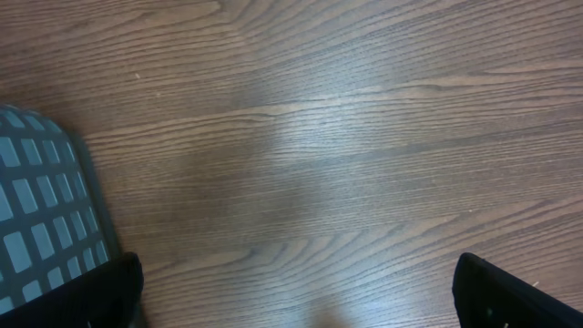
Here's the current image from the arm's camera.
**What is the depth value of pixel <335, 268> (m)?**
The camera is 0.355 meters from pixel <335, 268>.

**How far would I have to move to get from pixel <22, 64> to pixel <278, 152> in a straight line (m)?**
Just about 0.301 meters.

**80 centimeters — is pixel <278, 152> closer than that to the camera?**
yes

